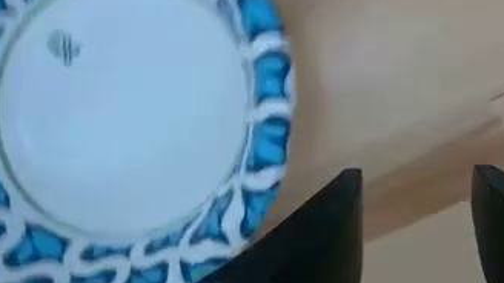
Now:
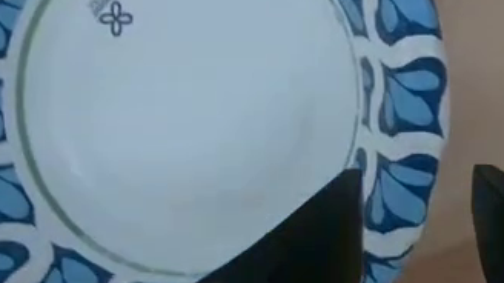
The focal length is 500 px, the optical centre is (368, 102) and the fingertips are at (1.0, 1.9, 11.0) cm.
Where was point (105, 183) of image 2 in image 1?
[64, 175]
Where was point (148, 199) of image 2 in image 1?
[97, 183]
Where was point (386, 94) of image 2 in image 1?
[253, 79]
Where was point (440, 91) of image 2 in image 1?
[285, 70]
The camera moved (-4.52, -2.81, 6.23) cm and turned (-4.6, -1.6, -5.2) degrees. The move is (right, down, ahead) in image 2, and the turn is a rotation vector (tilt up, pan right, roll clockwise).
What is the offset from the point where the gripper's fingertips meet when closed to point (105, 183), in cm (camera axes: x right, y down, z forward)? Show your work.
In image 1: (64, 175)
Lens distortion: small
Without the rotation = (64, 175) rotated by (4.6, 1.6, 5.2) degrees = (81, 107)
Shift in y = 107 - 183 = -76 px
Pixels from centre = 107 - 102 = 5 px
Depth = (focal length * move down - pixels from centre * move ahead) / shift = (500 * (-2.81) - 5 * 6.23) / (-76) = (-1405 - 31.15) / (-76) = -1436.15 / (-76) = 18.9 cm
Right of the camera = (x - centre x) * depth / focal length = (105 - 368) * 18.9 / 500 = -9.9 cm
Down from the camera = (y - centre y) * depth / focal length = (183 - 102) * 18.9 / 500 = 3.1 cm
Offset = (right, down, depth) - fingertips = (-9.9, 3.1, 18.9) - (1.0, 1.9, 11.0) = (-10.9, 1.2, 7.9) cm
Between the fingers? no
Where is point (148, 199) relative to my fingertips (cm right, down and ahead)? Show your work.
In image 1: (97, 183)
Lens distortion: small
Without the rotation = (97, 183) rotated by (4.6, 1.6, 5.2) degrees = (113, 118)
Shift in y = 118 - 199 = -81 px
Pixels from centre = 118 - 102 = 16 px
Depth = (focal length * move down - pixels from centre * move ahead) / shift = (500 * (-2.81) - 16 * 6.23) / (-81) = (-1405 - 99.68) / (-81) = -1504.68 / (-81) = 18.6 cm
Right of the camera = (x - centre x) * depth / focal length = (148 - 368) * 18.6 / 500 = -8.2 cm
Down from the camera = (y - centre y) * depth / focal length = (199 - 102) * 18.6 / 500 = 3.6 cm
Offset = (right, down, depth) - fingertips = (-8.2, 3.6, 18.6) - (1.0, 1.9, 11.0) = (-9.2, 1.7, 7.6) cm
Between the fingers? no
